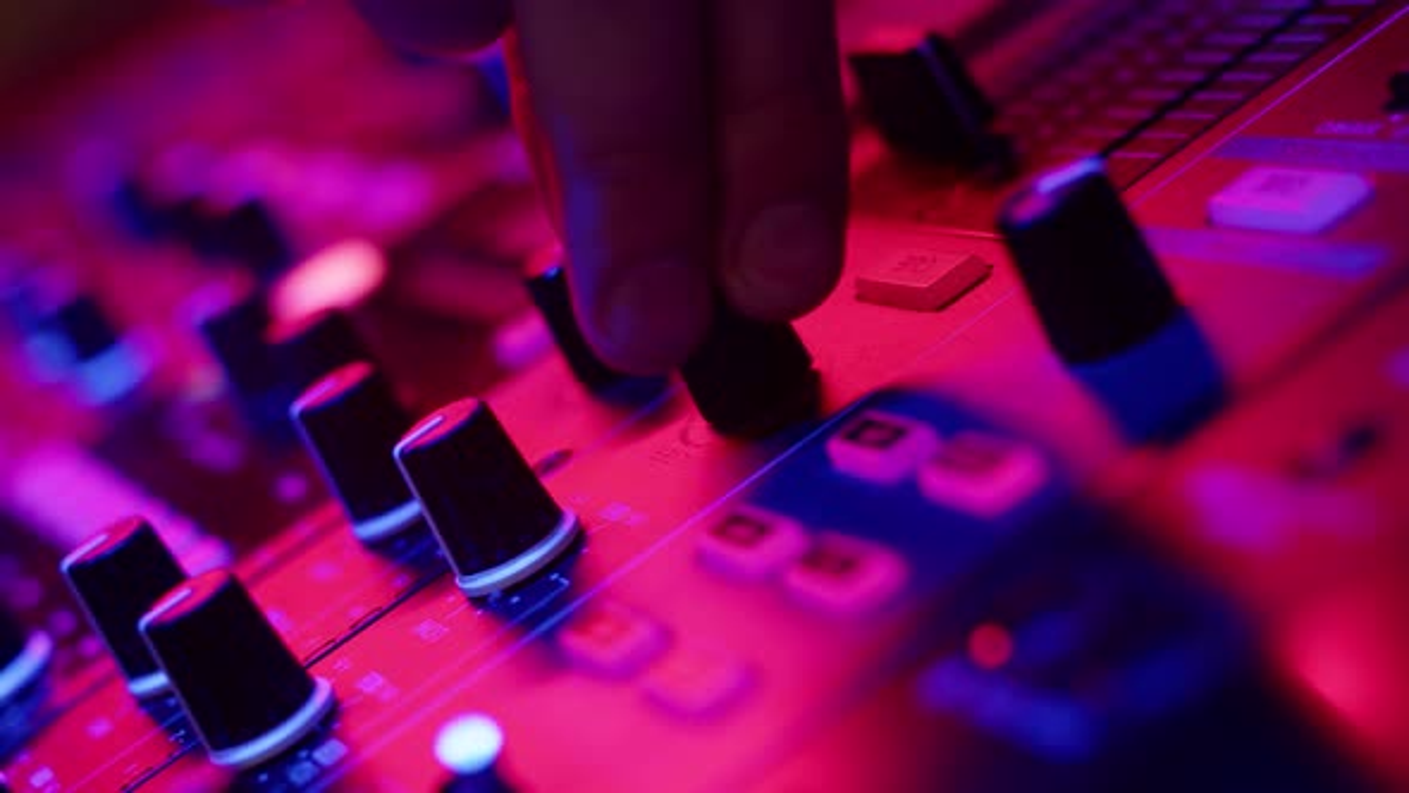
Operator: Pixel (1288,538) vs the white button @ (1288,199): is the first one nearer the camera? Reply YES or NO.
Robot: YES.
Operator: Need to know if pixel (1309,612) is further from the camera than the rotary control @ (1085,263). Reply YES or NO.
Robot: NO.
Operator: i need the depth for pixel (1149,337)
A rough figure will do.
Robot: 17 cm.
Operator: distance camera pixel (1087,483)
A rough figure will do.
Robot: 16 cm.
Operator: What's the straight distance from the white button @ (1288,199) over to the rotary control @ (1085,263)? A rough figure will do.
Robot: 2 cm.
